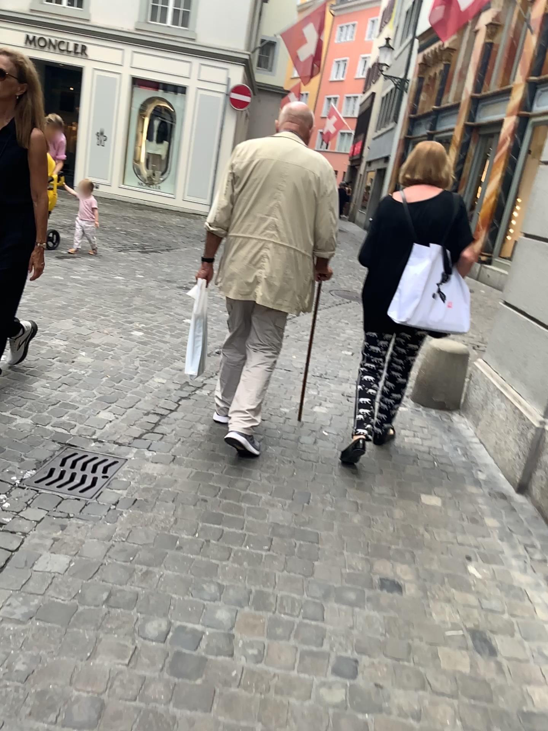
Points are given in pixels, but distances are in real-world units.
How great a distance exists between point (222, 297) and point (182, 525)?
1113 millimetres

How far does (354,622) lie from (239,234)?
171 centimetres

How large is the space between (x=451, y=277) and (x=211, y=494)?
148 centimetres

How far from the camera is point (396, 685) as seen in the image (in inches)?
67.9

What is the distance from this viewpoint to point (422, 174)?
9.21 ft

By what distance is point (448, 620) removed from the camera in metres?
2.02

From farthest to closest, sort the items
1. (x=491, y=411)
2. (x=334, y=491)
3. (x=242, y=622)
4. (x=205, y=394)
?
(x=205, y=394), (x=491, y=411), (x=334, y=491), (x=242, y=622)

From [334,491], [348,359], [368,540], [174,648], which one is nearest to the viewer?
[174,648]

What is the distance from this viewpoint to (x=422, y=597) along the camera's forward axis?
6.95ft

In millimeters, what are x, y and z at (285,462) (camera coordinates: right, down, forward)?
(61, 516, 2979)

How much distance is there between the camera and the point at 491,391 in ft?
11.3

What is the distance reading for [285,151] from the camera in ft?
8.98

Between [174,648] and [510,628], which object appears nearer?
[174,648]

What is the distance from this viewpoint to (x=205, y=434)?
316 cm

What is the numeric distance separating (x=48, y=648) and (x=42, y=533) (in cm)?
57

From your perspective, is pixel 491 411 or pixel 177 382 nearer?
pixel 491 411

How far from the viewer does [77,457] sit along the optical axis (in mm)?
2742

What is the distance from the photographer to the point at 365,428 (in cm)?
296

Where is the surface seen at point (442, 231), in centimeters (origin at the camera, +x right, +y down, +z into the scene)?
(78, -58, 279)

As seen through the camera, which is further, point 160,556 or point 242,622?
point 160,556

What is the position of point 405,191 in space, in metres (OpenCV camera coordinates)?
(0.62, -0.77, 2.82)

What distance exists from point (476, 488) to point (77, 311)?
3.23 meters

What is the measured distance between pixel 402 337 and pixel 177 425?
1.26 metres
